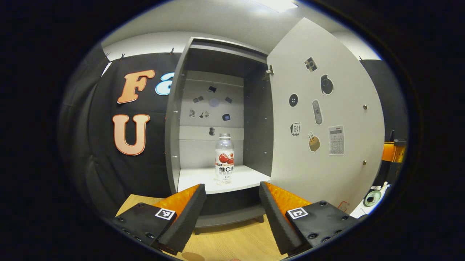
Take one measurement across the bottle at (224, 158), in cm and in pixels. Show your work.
True size ~ 6.0 cm
Endpoints: (215, 158), (233, 159)
Apparent size = sqrt((233 - 215)**2 + (159 - 158)**2) = 18 px
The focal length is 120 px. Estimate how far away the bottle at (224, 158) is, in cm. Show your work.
Depth = focal length * true size / apparent size = 120 * 6.0 / 18 = 40.0 cm
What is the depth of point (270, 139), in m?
0.44
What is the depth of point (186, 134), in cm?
56.5
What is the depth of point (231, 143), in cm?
38.5
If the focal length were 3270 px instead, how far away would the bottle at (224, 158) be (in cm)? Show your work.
Depth = focal length * true size / apparent size = 3270 * 6.0 / 18 = 1090.0 cm
